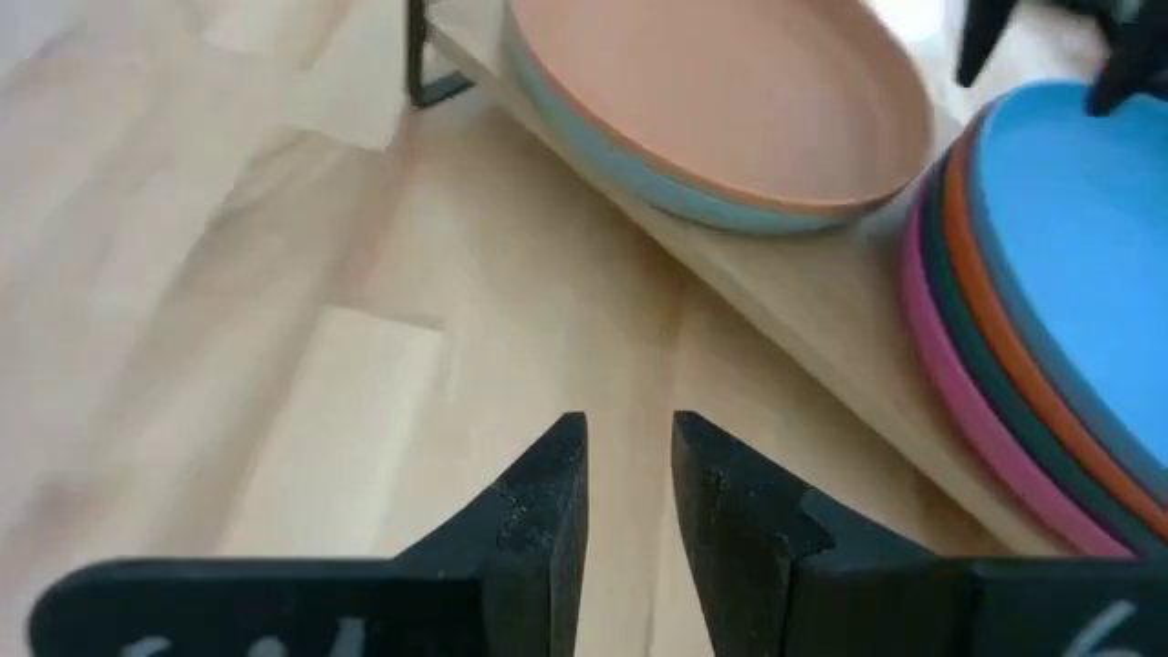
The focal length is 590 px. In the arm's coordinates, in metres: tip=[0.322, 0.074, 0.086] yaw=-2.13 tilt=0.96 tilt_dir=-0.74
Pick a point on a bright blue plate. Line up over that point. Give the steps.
Bright blue plate: pixel (1068, 170)
Spot straight below the gripper: (536, 551)
Error right in the picture ≈ 0.194 m
Error up in the picture ≈ 0.140 m
Picture right, in the arm's axes = (cos(yaw), sin(yaw)) = (cos(-2.13), sin(-2.13)) = (-0.531, -0.848)
Picture up, in the arm's axes = (-sin(yaw), cos(yaw)) = (0.848, -0.531)
Move = error right × picture right + error up × picture up = 0.194 × (-0.531, -0.848) + 0.140 × (0.848, -0.531) = (0.016, -0.239) m
Target = tip + move = (0.322, 0.074) + (0.016, -0.239) = (0.338, -0.165) m
Distance to move = √(0.016² + (-0.239)²) = 0.240 m
Lined up to begin with (within 0.02 m)? 0.240 ≥ 0.02, so no
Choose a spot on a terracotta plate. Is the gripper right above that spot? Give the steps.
Terracotta plate: pixel (760, 93)
Spot straight below the gripper: (536, 551)
Error right in the picture ≈ 0.080 m
Error up in the picture ≈ 0.187 m
Picture right, in the arm's axes = (cos(yaw), sin(yaw)) = (cos(-2.13), sin(-2.13)) = (-0.531, -0.848)
Picture up, in the arm's axes = (-sin(yaw), cos(yaw)) = (0.848, -0.531)
Move = error right × picture right + error up × picture up = 0.080 × (-0.531, -0.848) + 0.187 × (0.848, -0.531) = (0.116, -0.167) m
Target = tip + move = (0.322, 0.074) + (0.116, -0.167) = (0.438, -0.093) m
Distance to move = √(0.116² + (-0.167)²) = 0.203 m
Lined up (within 0.02 m)? 0.203 ≥ 0.02, so no
